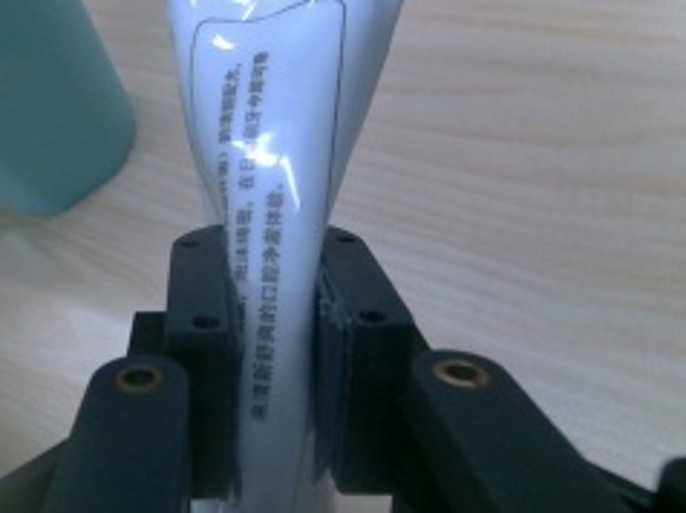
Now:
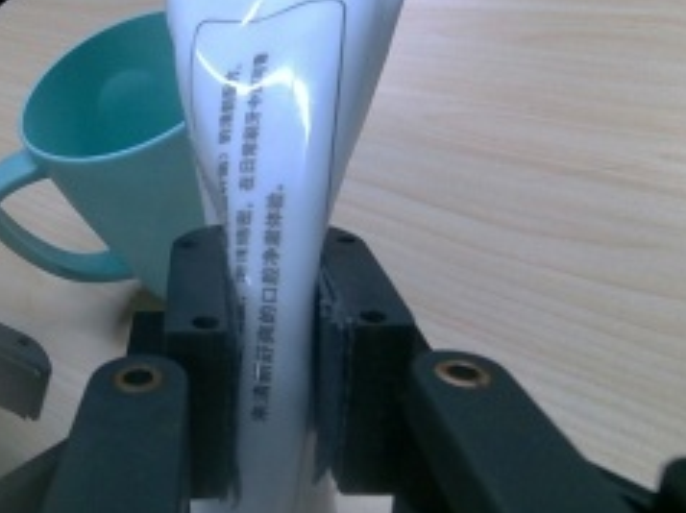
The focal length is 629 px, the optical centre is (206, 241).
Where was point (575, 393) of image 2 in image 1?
[426, 261]
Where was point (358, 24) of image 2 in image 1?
moved
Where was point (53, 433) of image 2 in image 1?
out of view
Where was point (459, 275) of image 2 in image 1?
hidden
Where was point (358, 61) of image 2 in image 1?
moved
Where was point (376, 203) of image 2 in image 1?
hidden
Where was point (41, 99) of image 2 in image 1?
out of view
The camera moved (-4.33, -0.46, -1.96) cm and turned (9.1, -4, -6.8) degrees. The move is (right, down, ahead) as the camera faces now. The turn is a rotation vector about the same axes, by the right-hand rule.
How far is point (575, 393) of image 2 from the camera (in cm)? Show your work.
Match in image 1: (426, 261)
Lens distortion: small
Without the rotation = (426, 261) rotated by (-9.1, 4, 6.8) degrees = (472, 394)
Disparity in x = 472 − 575 = -103 px
Pixels from centre = 472 − 206 = 266 px
Depth = (focal length × move right − pixels from centre × move ahead) ÷ disparity = (629 × (-4.33) − 266 × (-1.96)) ÷ (-103) = (-2723.57 − (-521.36)) ÷ (-103) = -2202.21 ÷ (-103) = 21.4 cm
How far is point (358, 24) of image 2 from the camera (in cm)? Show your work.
Match in image 1: it moved, so can't triangulate
Depth ≈ 8.8 cm
